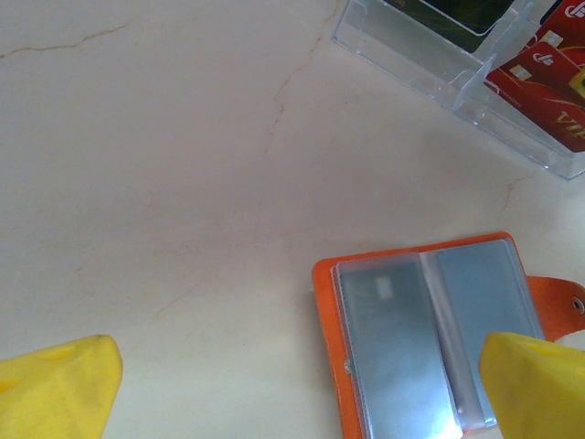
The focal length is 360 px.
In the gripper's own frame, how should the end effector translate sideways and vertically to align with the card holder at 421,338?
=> The alignment correction needed for the card holder at 421,338 in the gripper's own frame is 6.4 cm to the right and 6.2 cm down.
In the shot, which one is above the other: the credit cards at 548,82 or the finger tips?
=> In the shot, the credit cards at 548,82 is above the finger tips.
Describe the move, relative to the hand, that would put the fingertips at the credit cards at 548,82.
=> 16.5 cm to the right, 5.1 cm up and 18.2 cm forward from the fingertips.
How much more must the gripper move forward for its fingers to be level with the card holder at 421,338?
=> 6.9 cm in the pointing direction.
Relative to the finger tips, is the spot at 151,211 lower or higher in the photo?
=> In the photo, the spot at 151,211 appears higher than the finger tips.
